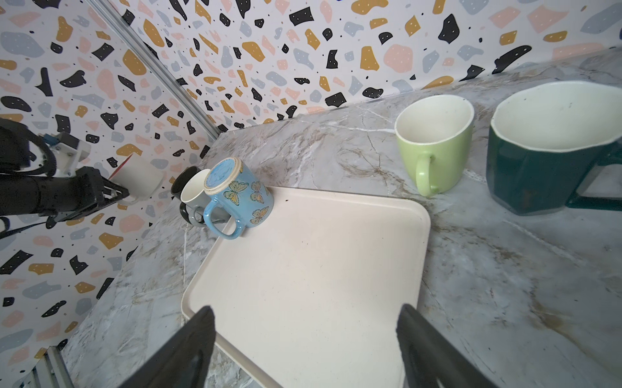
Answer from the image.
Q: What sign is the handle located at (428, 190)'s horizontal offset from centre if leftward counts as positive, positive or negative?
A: negative
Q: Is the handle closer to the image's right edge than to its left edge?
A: yes
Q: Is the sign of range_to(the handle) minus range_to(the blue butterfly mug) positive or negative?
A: negative
